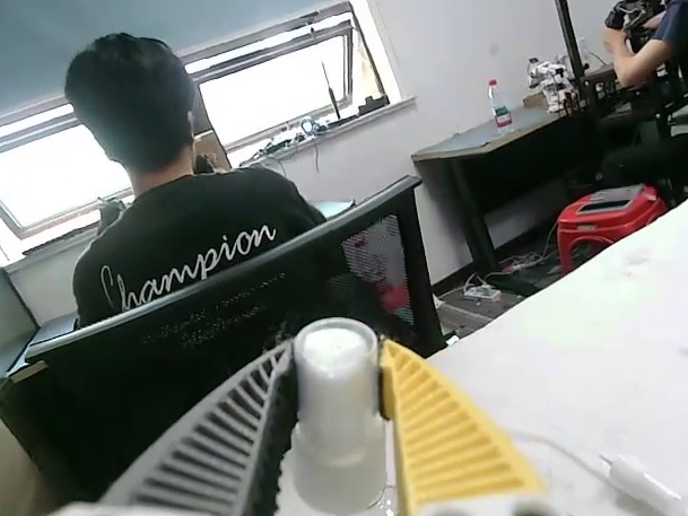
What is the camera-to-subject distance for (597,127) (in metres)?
1.818

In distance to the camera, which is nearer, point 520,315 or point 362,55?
point 520,315

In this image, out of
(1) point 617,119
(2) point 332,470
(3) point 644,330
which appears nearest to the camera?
(2) point 332,470

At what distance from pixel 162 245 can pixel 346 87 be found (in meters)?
1.613

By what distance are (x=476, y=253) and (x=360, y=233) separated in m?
1.805

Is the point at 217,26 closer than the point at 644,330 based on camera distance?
No

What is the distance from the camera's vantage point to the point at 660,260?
1.930 ft

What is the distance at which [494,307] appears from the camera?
205.0cm

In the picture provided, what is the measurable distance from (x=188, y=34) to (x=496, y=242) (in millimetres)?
1589

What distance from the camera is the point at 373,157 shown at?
7.343 ft

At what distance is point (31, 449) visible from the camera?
53.96 inches

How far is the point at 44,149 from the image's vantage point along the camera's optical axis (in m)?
1.845

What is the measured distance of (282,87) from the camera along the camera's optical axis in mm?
2117

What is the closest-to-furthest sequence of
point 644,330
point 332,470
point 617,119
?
1. point 332,470
2. point 644,330
3. point 617,119

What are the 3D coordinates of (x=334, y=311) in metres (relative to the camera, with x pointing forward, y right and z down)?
(0.647, -0.011, 0.068)

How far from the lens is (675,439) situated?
0.348 metres

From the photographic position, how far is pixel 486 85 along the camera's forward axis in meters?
2.343

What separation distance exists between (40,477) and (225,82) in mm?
1479

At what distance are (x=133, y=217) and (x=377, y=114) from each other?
159.9 cm

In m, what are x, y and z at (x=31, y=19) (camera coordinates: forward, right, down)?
(1.671, -1.022, -0.779)

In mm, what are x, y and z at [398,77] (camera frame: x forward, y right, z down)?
(2213, 236, -788)

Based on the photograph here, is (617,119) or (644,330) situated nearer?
(644,330)

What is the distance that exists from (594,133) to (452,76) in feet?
2.354
